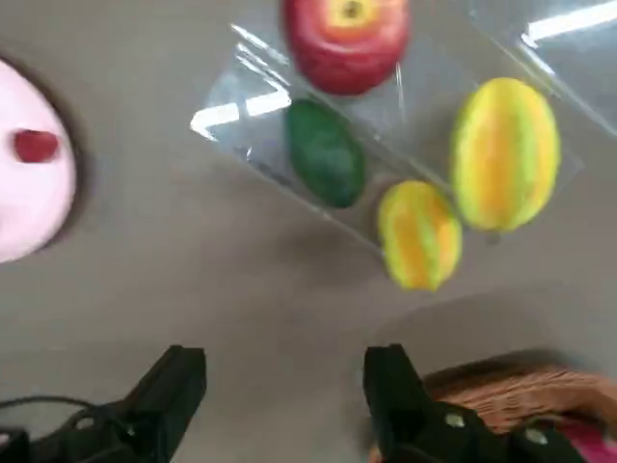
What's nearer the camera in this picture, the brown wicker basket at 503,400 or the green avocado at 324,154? the green avocado
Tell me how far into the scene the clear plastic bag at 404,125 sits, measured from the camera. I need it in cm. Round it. 37 cm
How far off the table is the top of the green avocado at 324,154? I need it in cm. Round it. 8 cm
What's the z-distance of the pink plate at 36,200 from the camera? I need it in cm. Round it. 36 cm
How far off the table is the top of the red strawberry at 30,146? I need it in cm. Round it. 3 cm
